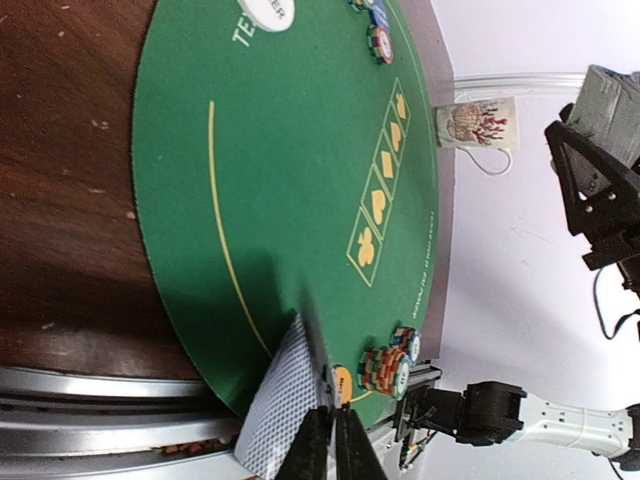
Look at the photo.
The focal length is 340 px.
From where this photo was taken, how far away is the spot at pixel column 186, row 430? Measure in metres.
0.117 m
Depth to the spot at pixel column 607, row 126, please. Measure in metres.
0.151 m
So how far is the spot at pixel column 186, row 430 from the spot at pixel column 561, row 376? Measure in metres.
0.683 m
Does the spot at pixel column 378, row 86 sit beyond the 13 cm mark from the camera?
yes
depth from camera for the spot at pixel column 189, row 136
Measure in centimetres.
11.7 cm
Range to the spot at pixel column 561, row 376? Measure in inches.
20.7 in
